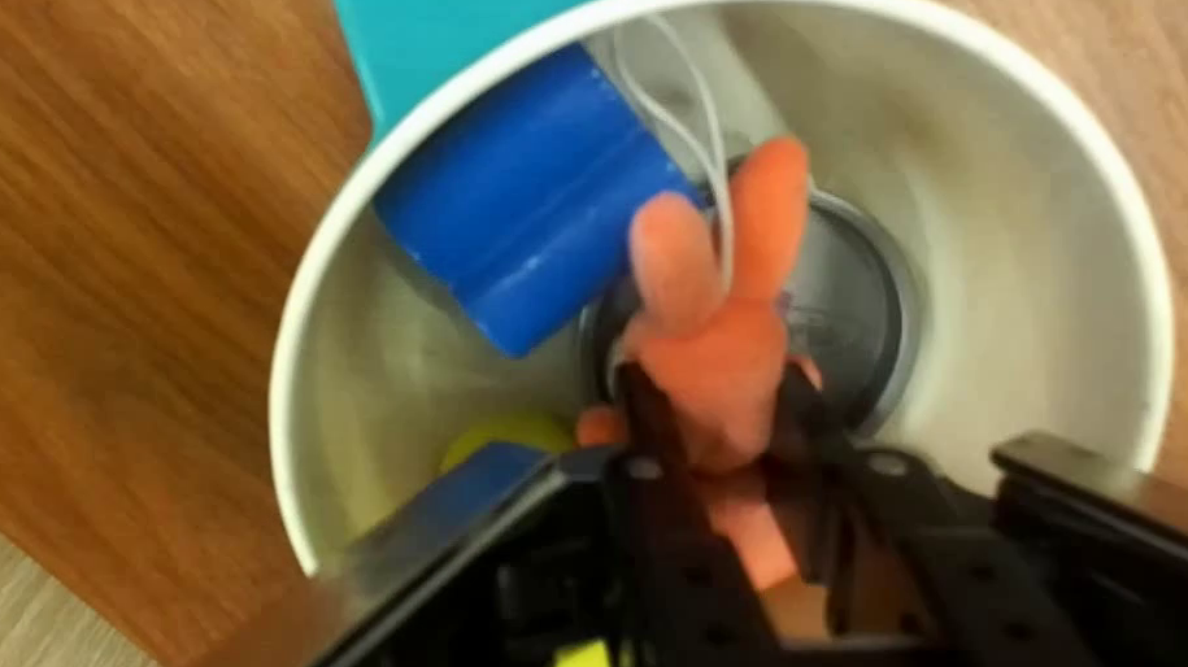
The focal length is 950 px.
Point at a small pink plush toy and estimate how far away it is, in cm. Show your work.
Location: (704, 343)
Edge pixels: (628, 357), (786, 363)
Span in pixels = √((786 − 628)² + (363 − 357)²) = 158 px
Real span ≈ 2.7 cm
Depth = focal length × real span ÷ span in pixels = 950 × 2.7 ÷ 158 = 16.2 cm
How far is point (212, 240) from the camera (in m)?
0.182
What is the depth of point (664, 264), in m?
0.150
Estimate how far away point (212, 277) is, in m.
0.184
